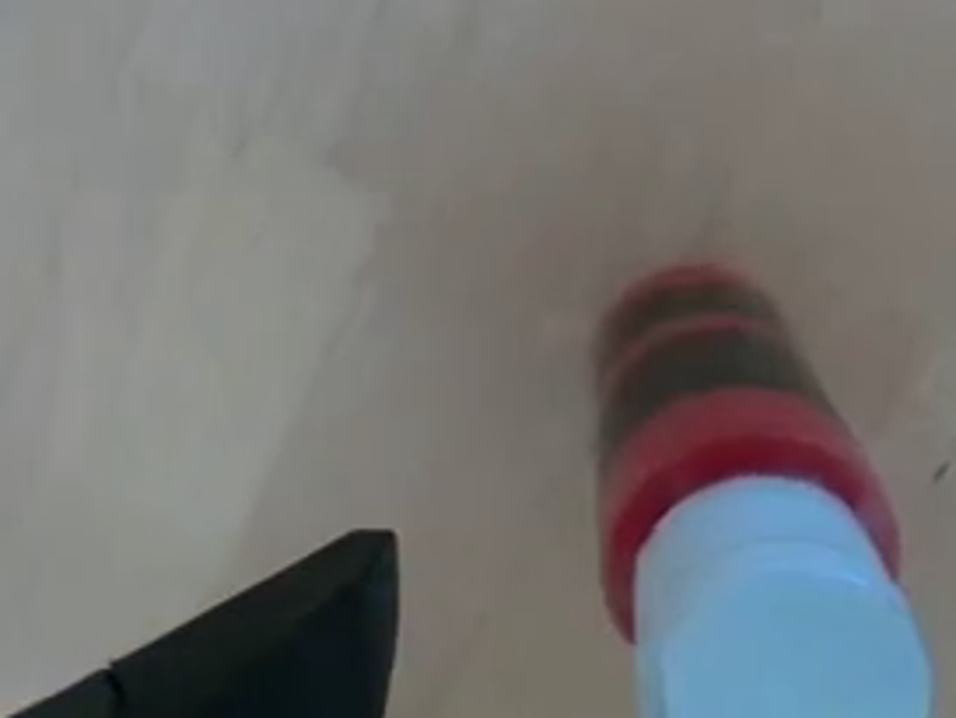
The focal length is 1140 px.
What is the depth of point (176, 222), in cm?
18.6
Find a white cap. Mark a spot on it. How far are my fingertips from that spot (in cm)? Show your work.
Where the fingertips would meet: at (703, 584), depth ≈ 11.0 cm
White cap: at (779, 642), depth ≈ 10.2 cm
Ahead = object depth − fingertip depth = 10.2 − 11.0 = -0.8 cm
Right of the fingertips ≈ 0.6 cm
Down from the fingertips ≈ 0.4 cm
Distance = √(ahead² + right² + down²) = √((-0.8)² + 0.6² + 0.4²) = 1.1 cm
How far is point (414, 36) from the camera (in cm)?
17.8
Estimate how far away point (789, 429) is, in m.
0.123
